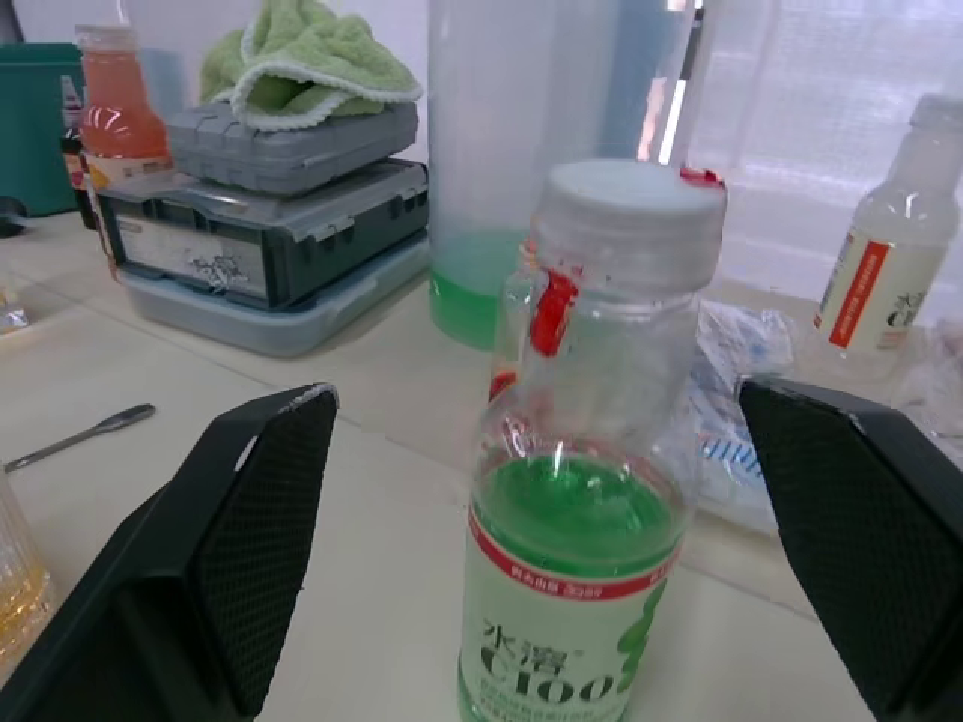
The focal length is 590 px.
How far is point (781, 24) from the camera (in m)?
0.587
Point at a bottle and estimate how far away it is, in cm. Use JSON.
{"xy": [587, 473], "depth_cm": 13.2}
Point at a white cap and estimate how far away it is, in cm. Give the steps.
Pixel: (637, 226)
Endpoints: (537, 211), (722, 239)
Apparent span = sqrt((722 - 537)^2 + (239 - 211)^2) = 187 px
Actual span ≈ 3.6 cm
Depth = focal length * actual span / apparent span = 590 * 3.6 / 187 = 11.4 cm
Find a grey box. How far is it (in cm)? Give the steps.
Pixel: (215, 149)
Endpoints: (169, 148), (402, 150)
Apparent span = sqrt((402 - 169)^2 + (150 - 148)^2) = 233 px
Actual span ≈ 18.6 cm
Depth = focal length * actual span / apparent span = 590 * 18.6 / 233 = 47.1 cm
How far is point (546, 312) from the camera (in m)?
0.124
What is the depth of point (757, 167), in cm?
63.9
